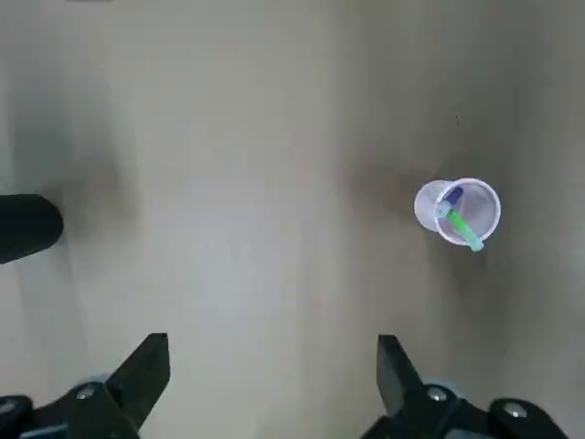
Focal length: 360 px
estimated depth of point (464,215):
21 in.
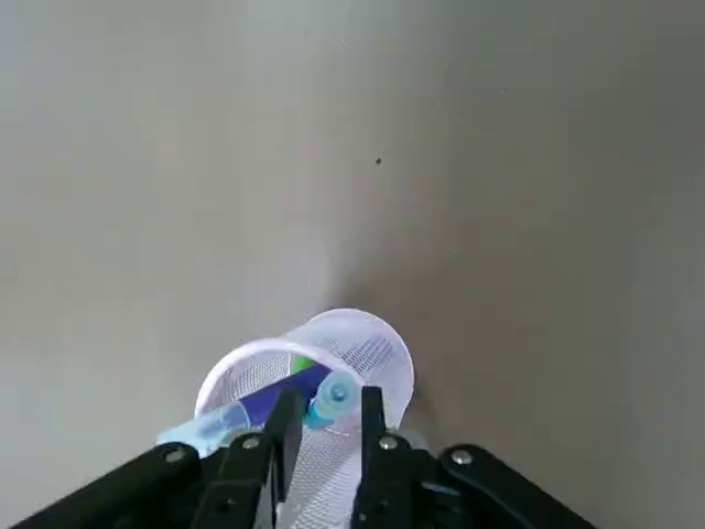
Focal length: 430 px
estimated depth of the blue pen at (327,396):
7 in.
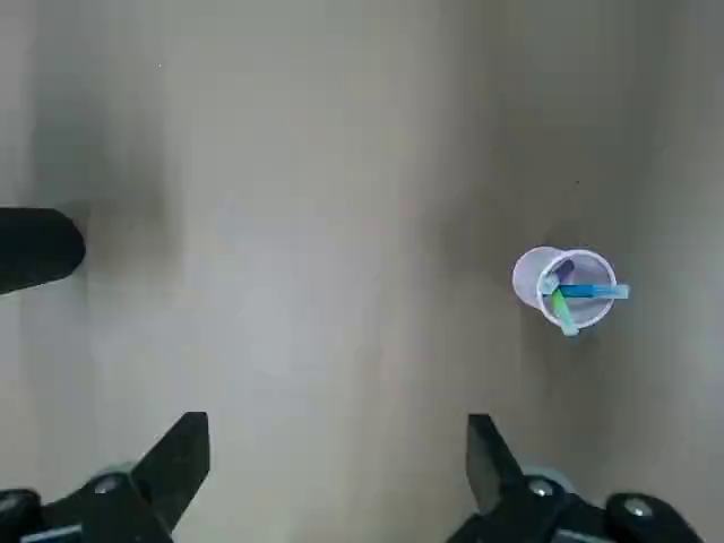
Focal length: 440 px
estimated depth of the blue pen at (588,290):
20 in.
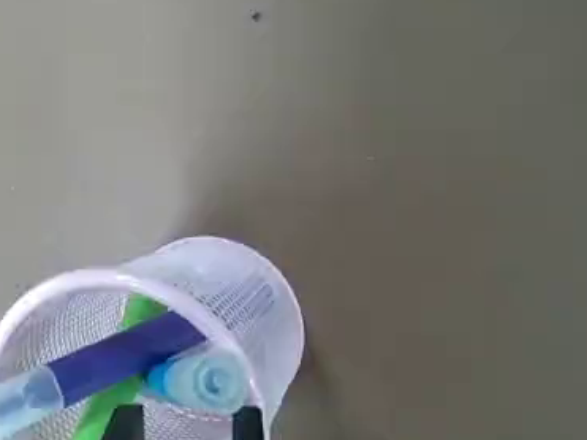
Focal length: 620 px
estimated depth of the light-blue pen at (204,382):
7 in.
